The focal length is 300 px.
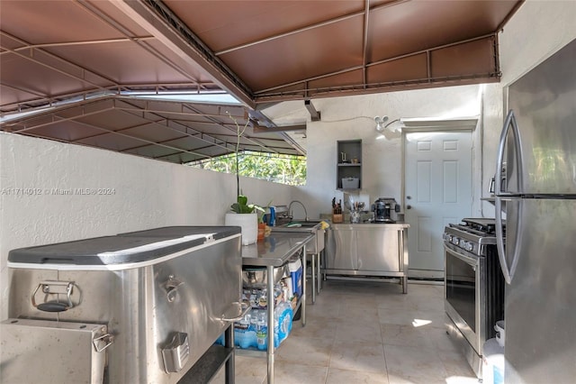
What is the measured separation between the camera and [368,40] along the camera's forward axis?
278cm

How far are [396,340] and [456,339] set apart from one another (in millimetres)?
450

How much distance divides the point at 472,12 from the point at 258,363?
3.44 meters

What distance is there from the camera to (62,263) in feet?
2.43

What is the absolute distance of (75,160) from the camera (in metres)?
1.05

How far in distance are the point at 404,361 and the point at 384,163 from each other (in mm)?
2939

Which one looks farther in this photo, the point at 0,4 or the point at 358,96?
the point at 358,96

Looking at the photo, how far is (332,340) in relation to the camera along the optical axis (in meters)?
2.49

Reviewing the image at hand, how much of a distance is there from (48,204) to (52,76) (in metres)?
3.76

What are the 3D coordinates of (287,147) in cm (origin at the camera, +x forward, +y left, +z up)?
(731, 1, 109)

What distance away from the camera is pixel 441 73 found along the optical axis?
3152 millimetres

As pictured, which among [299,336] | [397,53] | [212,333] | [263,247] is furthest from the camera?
[397,53]

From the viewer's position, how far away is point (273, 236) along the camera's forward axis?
103 inches

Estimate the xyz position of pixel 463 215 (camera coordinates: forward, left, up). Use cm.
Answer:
(426, -251, -34)

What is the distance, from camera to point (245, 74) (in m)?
3.03

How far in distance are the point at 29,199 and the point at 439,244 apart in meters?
4.61

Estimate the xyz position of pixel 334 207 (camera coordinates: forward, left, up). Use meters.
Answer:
(4.36, -0.68, -0.23)

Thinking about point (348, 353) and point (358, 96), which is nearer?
point (348, 353)

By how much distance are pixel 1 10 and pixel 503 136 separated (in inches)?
142

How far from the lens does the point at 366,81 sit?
10.6 ft

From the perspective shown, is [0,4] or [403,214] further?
[403,214]

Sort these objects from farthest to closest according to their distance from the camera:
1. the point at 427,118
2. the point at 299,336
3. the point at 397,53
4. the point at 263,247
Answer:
the point at 427,118, the point at 397,53, the point at 299,336, the point at 263,247

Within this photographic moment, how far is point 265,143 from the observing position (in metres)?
7.05
